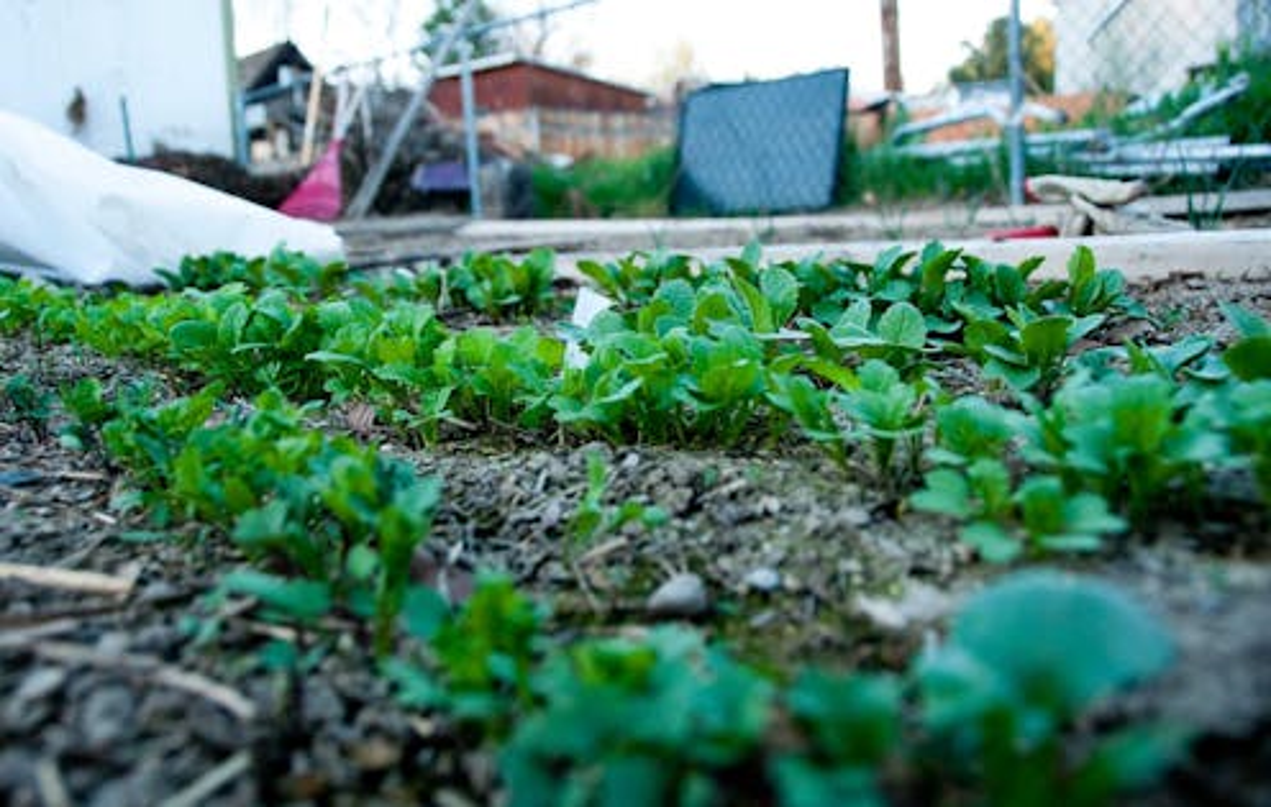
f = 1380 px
length (the small stone at x=905, y=608): 3 centimeters
object width the leafy green plant at x=998, y=493: 7 centimeters
